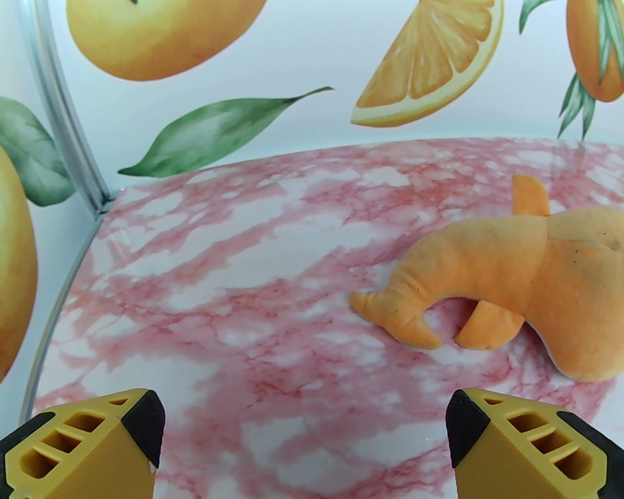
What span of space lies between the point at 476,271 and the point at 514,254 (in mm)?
26

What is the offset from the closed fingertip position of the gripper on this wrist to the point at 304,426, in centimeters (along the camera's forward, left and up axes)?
(7.2, -0.7, -5.1)

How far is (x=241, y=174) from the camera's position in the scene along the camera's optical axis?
36.9 centimetres

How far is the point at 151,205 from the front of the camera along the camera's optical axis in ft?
1.158

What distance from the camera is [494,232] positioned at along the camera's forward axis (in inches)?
6.70

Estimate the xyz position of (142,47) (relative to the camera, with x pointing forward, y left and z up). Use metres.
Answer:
(0.302, 0.195, 0.248)

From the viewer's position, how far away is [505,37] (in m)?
0.304

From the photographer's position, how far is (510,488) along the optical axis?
4.8cm

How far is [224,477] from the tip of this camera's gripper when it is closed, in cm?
10.2

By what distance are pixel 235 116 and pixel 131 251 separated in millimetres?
211

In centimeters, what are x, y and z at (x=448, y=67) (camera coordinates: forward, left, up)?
(34.6, -19.1, 23.9)

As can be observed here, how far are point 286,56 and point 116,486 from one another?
40.5 centimetres

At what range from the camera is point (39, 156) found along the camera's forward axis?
0.301 m

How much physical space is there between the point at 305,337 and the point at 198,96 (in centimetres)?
32.0

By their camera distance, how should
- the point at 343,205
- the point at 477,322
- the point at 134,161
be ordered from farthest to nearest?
the point at 134,161, the point at 343,205, the point at 477,322

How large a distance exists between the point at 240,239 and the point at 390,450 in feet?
0.678

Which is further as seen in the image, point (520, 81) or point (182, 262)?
point (520, 81)

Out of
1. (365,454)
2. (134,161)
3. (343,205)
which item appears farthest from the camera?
(134,161)

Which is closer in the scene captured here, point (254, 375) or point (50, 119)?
point (254, 375)

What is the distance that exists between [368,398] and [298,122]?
33.8 centimetres

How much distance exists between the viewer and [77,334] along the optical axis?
8.87 inches

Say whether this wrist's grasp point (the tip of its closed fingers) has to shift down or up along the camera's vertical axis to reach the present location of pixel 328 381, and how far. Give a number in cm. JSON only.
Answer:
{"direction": "down", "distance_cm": 3.1}

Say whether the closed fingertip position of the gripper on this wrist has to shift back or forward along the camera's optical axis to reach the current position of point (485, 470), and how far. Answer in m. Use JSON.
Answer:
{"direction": "back", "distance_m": 0.031}

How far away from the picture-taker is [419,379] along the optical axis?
0.174 metres

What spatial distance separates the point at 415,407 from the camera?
0.533 feet

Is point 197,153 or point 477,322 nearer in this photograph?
point 477,322

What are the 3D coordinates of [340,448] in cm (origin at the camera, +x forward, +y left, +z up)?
(15.2, -2.0, -10.6)
